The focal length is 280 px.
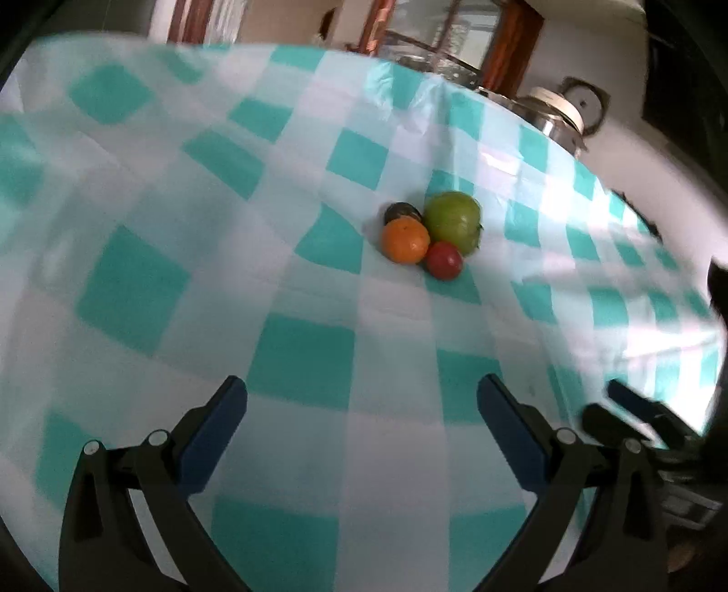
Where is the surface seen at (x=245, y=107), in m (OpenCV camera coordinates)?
(-0.117, -0.189, 0.210)

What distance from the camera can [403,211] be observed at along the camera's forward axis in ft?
0.807

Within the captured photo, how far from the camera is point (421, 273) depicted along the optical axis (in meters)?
0.239

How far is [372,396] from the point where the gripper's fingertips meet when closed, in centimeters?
2.4

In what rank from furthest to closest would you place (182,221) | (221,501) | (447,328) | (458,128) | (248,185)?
(458,128)
(447,328)
(248,185)
(182,221)
(221,501)

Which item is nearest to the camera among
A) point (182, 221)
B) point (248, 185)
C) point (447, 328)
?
point (182, 221)

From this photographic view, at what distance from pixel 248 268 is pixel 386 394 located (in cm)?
11.6

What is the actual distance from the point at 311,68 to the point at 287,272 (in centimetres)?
22.9

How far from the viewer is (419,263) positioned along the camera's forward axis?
0.247 meters

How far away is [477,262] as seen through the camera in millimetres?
279

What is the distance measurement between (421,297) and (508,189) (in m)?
0.198

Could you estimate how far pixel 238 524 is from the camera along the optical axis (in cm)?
8.2

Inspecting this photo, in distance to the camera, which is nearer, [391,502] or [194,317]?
[391,502]

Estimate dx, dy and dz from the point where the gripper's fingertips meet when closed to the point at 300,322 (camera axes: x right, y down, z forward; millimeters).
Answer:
(-38, -22, 37)

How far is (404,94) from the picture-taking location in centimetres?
24.4

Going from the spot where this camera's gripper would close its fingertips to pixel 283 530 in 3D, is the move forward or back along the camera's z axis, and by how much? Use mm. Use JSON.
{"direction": "back", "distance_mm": 44}

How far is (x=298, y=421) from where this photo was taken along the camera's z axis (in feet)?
0.412

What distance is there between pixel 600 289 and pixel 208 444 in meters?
0.394

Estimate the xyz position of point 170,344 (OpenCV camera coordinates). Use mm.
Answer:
(-106, 24, 127)

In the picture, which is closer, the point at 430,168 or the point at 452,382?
the point at 452,382

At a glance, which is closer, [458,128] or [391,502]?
[391,502]

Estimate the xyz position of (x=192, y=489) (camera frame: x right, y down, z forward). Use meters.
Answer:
(-0.047, 0.052, 0.053)

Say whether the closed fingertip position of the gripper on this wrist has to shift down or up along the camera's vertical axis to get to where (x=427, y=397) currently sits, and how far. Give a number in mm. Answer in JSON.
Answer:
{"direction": "down", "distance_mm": 22}

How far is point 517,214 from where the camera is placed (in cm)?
29.9

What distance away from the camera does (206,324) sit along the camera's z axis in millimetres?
143

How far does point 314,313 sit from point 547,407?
186 millimetres

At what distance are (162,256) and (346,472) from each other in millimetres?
147
